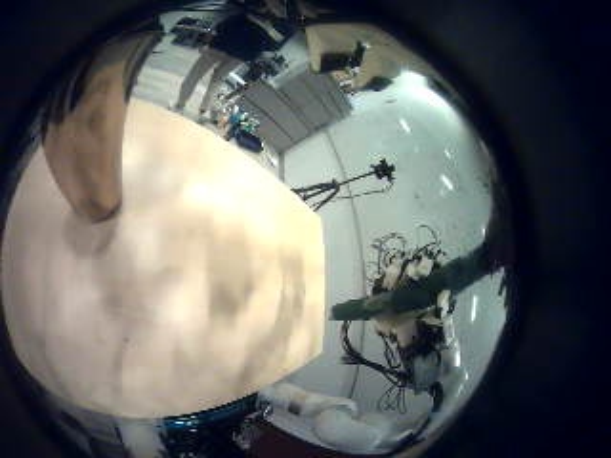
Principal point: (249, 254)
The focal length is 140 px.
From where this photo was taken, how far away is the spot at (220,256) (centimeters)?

~28.6 cm

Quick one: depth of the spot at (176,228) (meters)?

~0.232 m

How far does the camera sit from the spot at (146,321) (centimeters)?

~17.4 cm

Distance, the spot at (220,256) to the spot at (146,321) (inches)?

~7.0 in

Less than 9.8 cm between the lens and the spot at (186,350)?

no

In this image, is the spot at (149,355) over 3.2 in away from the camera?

yes

